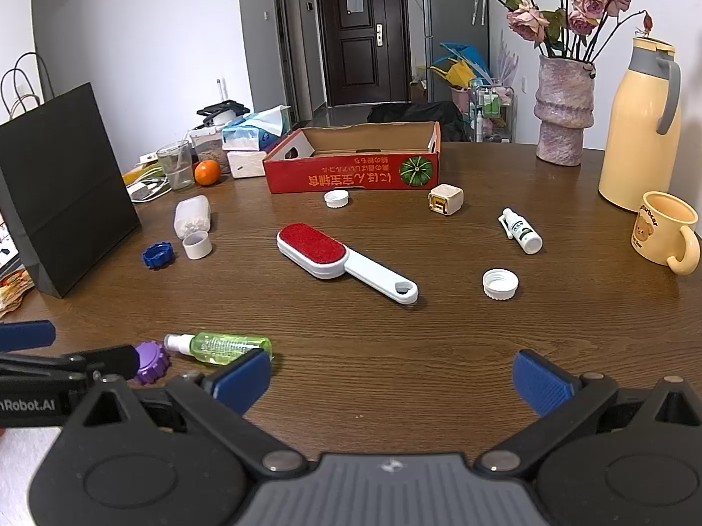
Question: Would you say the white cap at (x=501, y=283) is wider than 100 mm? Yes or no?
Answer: no

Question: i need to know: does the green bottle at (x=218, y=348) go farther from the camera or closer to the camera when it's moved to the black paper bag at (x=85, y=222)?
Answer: farther

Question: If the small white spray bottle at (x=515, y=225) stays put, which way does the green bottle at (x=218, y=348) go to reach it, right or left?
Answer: right

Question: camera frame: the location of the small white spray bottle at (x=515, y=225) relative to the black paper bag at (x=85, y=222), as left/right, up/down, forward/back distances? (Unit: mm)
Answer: right by 736 mm, down by 22 mm, back by 1 mm

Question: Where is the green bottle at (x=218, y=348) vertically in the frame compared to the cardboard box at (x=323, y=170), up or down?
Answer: down

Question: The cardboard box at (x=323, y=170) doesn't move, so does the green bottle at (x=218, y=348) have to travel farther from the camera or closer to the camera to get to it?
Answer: farther

